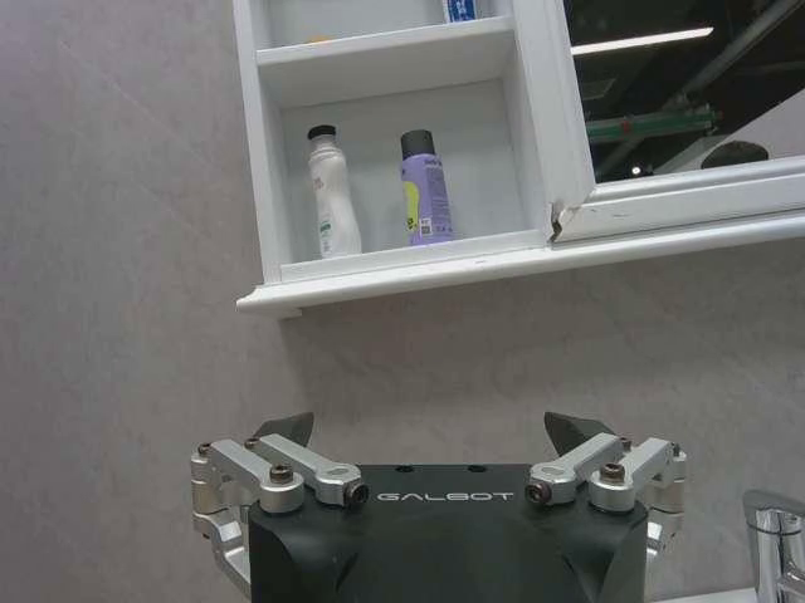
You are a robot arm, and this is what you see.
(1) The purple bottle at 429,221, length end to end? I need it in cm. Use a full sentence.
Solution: Along its longest axis, the purple bottle at 429,221 measures 11.7 centimetres.
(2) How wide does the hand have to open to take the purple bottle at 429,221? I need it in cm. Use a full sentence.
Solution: A gripper closing on the purple bottle at 429,221 needs an opening of about 4.2 centimetres.
